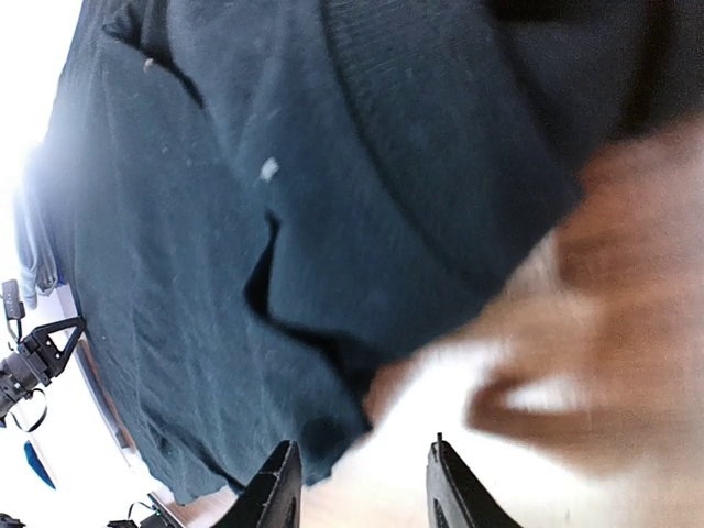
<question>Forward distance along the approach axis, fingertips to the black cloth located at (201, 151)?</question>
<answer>3 inches</answer>
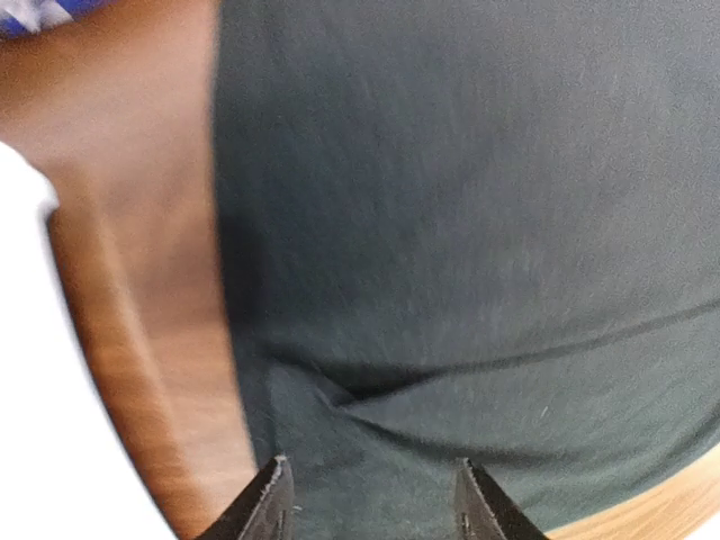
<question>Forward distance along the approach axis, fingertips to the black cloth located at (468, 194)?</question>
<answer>4 inches</answer>
